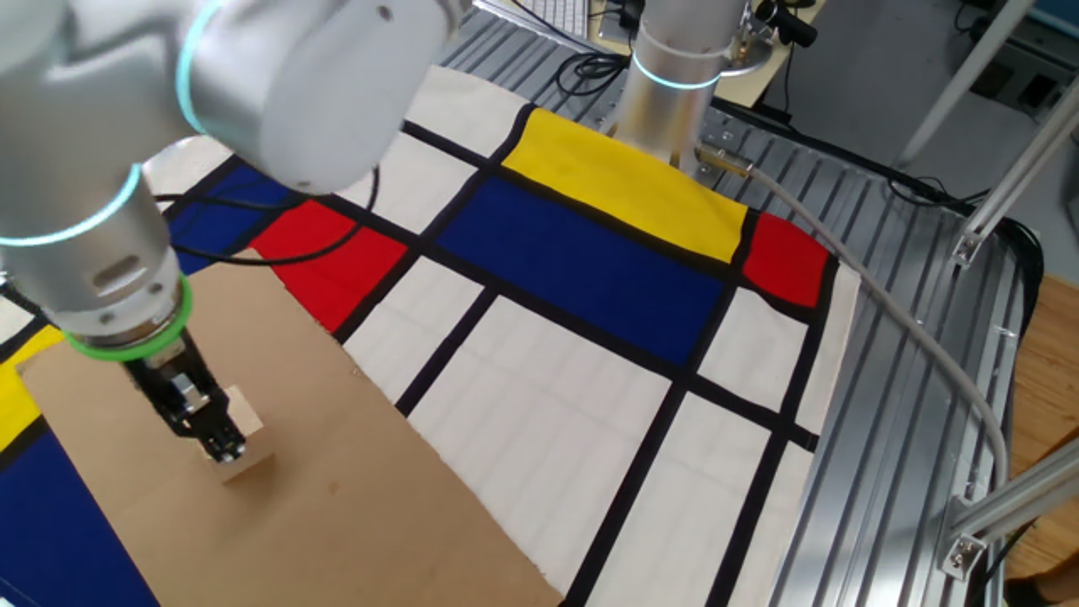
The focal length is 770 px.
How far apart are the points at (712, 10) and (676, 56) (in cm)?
7.5
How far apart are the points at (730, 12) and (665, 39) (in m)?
0.086
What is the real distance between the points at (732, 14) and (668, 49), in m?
0.088
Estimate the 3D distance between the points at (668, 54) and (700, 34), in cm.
5.0
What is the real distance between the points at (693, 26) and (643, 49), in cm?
9.0
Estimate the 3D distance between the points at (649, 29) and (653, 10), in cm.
2.4
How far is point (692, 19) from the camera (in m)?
0.942
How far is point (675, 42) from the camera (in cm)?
97.3
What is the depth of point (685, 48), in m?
0.973
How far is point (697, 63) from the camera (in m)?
0.990
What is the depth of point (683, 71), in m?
1.000
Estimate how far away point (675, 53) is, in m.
0.983
